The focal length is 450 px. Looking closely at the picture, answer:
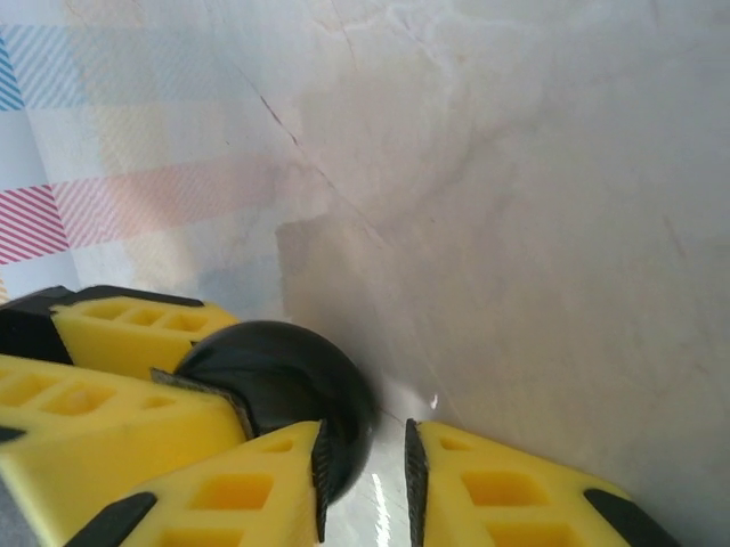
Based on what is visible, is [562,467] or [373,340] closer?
[562,467]

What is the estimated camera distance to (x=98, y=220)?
32.6 cm

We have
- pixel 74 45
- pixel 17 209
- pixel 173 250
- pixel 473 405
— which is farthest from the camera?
pixel 17 209

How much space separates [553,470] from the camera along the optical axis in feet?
0.219

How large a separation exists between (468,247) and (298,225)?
0.050 m

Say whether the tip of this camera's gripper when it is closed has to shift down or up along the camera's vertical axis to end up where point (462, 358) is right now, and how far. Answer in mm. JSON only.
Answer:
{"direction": "up", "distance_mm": 20}

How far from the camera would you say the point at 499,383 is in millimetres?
75

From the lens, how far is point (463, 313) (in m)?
0.076

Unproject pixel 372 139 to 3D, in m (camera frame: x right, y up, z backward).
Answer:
(0.002, 0.025, -0.081)

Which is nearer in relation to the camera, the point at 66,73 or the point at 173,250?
the point at 173,250

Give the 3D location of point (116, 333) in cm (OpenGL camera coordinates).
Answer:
(-6.1, -1.5, -11.1)

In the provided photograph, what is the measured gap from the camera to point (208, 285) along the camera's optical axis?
175mm

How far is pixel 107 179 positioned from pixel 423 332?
24.7 cm

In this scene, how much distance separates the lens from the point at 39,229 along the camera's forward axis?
0.560 metres

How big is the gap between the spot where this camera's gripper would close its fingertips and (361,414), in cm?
0.7

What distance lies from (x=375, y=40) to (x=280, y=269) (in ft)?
0.221

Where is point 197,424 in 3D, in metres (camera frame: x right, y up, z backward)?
(-0.030, -0.028, -0.083)

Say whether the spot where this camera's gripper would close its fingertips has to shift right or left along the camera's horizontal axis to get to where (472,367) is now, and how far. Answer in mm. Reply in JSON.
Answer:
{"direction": "right", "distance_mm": 18}

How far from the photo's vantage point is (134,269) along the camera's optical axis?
27.5 centimetres

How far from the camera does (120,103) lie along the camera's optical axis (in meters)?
0.195

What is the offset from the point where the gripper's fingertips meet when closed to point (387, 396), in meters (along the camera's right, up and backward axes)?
(0.005, 0.008, -0.009)

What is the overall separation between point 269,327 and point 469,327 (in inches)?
1.77

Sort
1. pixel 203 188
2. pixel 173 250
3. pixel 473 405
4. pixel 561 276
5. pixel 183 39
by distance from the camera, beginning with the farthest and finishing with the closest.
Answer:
pixel 173 250 → pixel 203 188 → pixel 183 39 → pixel 473 405 → pixel 561 276

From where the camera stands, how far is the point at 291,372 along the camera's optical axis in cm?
9.2

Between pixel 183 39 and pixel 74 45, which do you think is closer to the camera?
pixel 183 39

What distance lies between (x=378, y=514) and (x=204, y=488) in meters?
0.071
